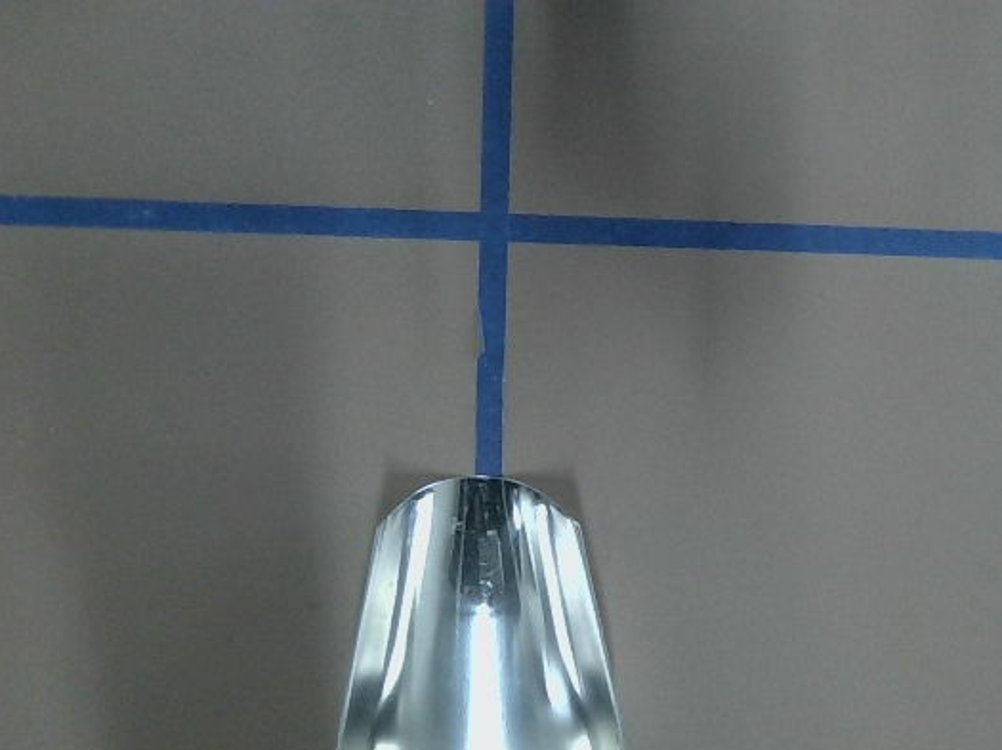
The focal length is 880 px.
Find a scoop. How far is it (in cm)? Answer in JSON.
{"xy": [478, 707], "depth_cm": 30.8}
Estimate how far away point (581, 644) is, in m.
0.315
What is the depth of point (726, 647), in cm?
33.8
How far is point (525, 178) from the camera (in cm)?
31.1
